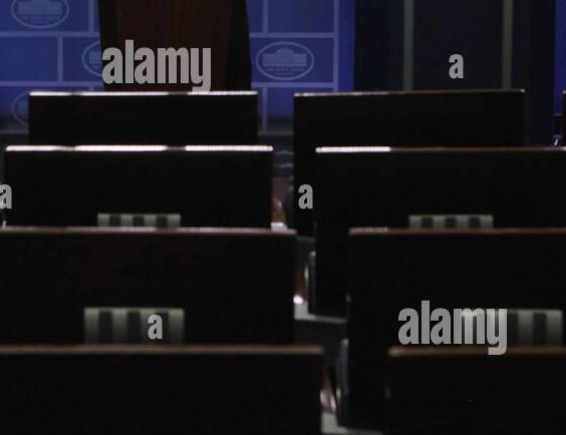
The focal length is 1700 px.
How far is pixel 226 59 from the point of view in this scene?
473 centimetres

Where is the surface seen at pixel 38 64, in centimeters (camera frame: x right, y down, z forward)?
(-109, -68, 752)

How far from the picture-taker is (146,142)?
12.5ft

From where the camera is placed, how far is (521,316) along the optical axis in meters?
2.63

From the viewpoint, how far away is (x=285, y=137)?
7463 mm

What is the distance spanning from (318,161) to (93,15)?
4531 millimetres

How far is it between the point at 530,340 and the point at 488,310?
82mm

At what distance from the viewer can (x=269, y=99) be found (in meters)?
7.61

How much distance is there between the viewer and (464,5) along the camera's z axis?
730cm

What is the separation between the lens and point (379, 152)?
10.3 ft

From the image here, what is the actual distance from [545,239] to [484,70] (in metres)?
4.81

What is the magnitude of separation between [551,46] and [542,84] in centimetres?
17

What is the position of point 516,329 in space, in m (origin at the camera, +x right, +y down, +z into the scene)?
(0.35, 0.17, 2.64)

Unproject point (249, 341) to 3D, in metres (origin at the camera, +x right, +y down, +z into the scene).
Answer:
(-0.05, 0.19, 2.64)

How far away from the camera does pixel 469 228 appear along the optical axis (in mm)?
2794

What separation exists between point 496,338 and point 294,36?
5.06 m

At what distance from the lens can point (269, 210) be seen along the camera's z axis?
3.20m

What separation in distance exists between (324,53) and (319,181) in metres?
4.48
